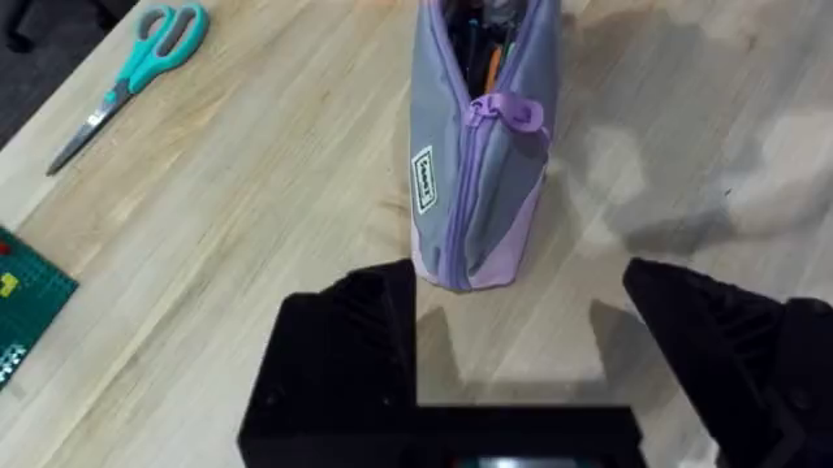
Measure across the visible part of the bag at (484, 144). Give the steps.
True span: about 8.7 cm
Opposite edges: (411, 143), (550, 146)
Span in the image = sqrt((550 - 411)^2 + (146 - 143)^2) = 139 px
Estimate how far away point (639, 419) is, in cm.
27.7
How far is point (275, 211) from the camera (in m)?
0.374
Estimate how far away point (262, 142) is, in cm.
39.9
